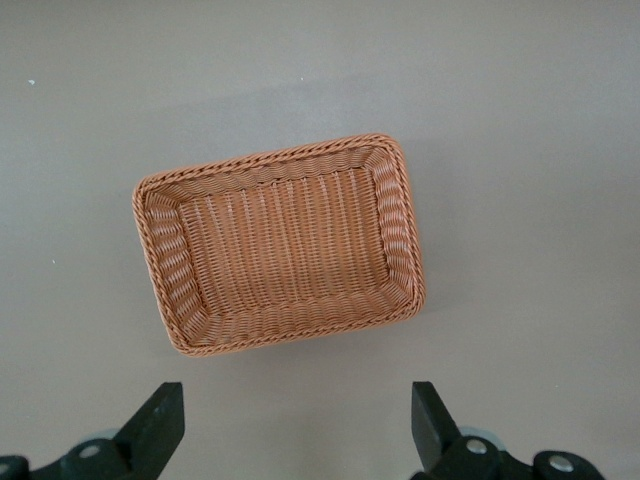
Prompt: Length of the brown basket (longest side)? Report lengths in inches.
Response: 13.3 inches

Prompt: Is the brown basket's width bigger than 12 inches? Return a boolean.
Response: false

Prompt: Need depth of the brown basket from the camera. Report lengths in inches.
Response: 21.4 inches

